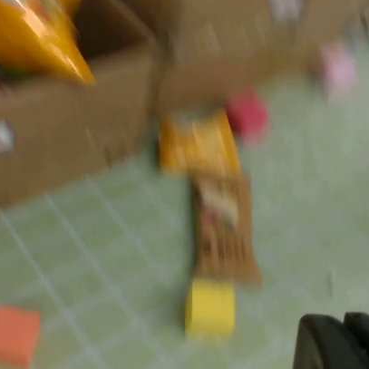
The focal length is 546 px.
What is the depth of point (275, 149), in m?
0.638
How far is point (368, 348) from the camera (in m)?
0.095
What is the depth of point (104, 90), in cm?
47.5
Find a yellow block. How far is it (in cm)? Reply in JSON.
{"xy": [208, 307], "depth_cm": 45.2}
